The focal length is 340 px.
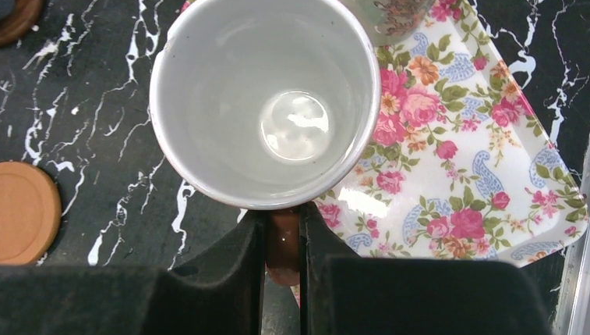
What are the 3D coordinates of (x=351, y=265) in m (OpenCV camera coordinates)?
(0.006, 0.010, 0.034)

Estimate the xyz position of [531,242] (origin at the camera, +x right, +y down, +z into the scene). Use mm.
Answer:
(171, 54, 237)

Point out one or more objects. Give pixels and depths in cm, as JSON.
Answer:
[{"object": "white cup", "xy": [263, 87], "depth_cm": 15.4}, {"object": "floral tray", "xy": [470, 157], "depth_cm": 25.2}]

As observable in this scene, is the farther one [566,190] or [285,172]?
[566,190]

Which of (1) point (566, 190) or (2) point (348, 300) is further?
(1) point (566, 190)

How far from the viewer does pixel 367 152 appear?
0.260 metres

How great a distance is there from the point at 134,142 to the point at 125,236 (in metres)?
0.077

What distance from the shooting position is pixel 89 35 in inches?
11.83

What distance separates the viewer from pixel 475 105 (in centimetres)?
25.8

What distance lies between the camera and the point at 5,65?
303 mm

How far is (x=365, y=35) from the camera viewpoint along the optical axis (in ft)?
0.366

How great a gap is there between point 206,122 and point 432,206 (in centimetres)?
18.4

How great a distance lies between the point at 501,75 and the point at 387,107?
3.44 inches

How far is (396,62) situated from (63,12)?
0.976 feet

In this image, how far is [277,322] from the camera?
9.86 inches

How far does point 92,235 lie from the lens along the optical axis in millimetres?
272

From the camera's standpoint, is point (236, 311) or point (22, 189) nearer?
point (236, 311)

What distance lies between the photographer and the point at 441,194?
9.85 inches
